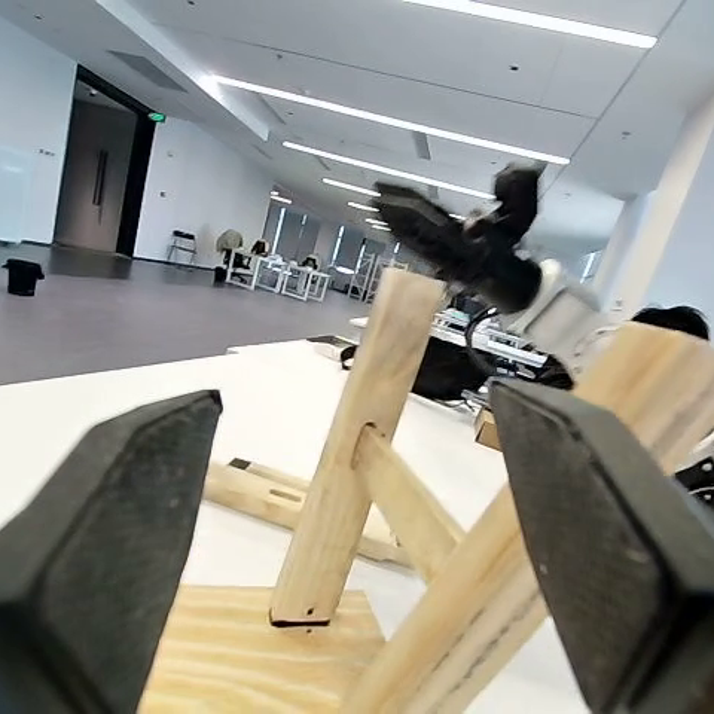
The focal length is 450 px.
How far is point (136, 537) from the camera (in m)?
0.066
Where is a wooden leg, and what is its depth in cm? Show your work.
Pixel: (322, 554)
Endpoints: (297, 622), (415, 276)
Size in pixels = sqrt((415 - 297)**2 + (622 - 276)**2) = 366 px
Actual size ~ 21.3 cm
Distance from the camera = focal length * actual size / size in pixels = 450 * 21.3 / 366 = 26.2 cm
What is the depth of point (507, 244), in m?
0.399
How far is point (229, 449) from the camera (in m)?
0.486
